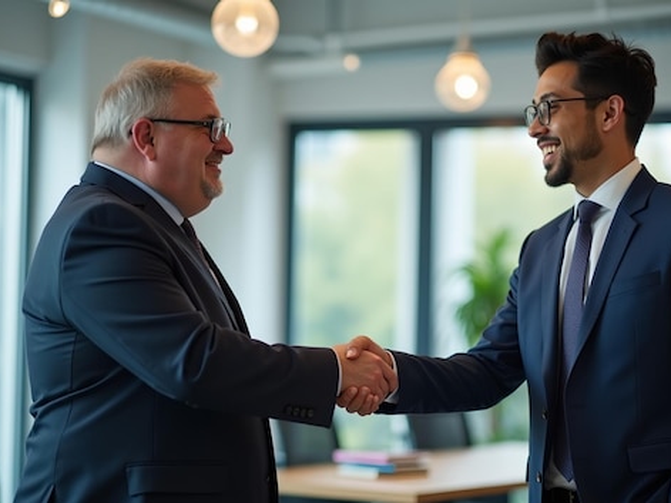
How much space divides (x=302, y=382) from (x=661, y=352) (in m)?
0.83

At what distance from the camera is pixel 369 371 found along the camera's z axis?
3126 mm

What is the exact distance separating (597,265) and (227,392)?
962 mm

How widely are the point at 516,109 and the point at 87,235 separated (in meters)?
6.64

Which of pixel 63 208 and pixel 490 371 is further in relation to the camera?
pixel 490 371

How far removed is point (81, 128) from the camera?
7.95 meters

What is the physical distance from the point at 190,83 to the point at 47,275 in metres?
0.60

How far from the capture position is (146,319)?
2.61 metres

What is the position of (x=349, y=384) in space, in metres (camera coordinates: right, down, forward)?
(0.03, 0.32, 3.04)

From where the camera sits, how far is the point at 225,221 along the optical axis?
30.4ft

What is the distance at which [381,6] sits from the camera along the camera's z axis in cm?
920

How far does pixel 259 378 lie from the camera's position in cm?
268

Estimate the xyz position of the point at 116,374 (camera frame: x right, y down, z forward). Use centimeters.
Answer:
(-46, 26, 270)

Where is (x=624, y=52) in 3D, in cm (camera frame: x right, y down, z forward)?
(74, -51, 322)

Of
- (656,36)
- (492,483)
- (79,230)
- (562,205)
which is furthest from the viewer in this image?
(562,205)

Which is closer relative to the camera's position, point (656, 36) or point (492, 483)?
point (492, 483)

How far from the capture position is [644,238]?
2963 mm

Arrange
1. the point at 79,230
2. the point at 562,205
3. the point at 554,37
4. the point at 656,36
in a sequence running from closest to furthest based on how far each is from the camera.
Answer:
the point at 79,230 < the point at 554,37 < the point at 656,36 < the point at 562,205

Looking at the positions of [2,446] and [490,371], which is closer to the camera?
[490,371]

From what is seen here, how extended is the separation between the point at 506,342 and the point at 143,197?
114cm

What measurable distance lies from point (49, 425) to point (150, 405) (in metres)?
0.23

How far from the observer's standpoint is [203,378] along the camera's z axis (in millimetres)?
2608

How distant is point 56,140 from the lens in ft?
26.4
